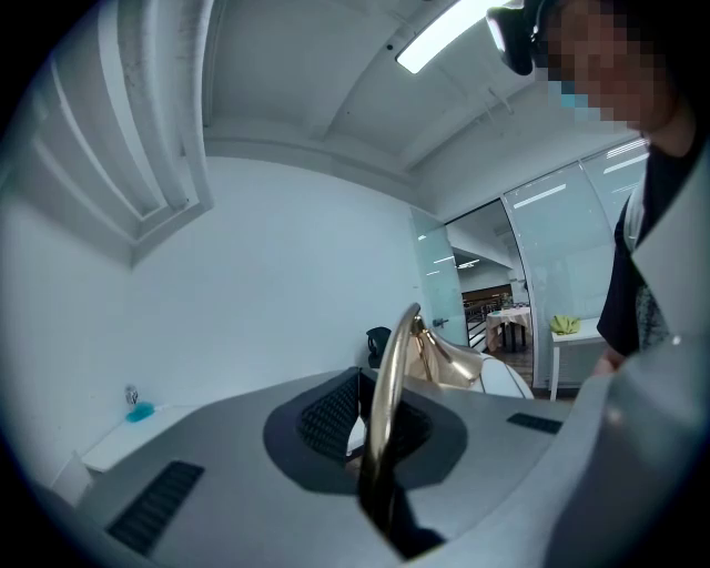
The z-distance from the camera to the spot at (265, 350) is 0.905 meters.
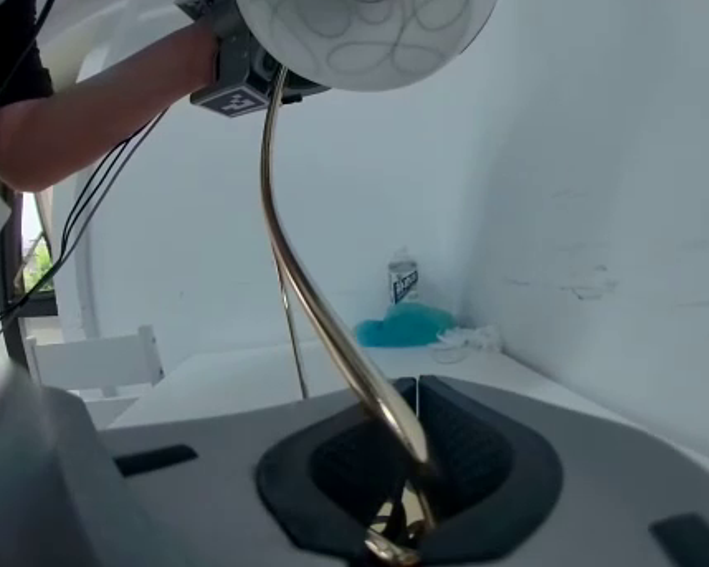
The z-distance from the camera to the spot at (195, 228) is 0.537 meters.
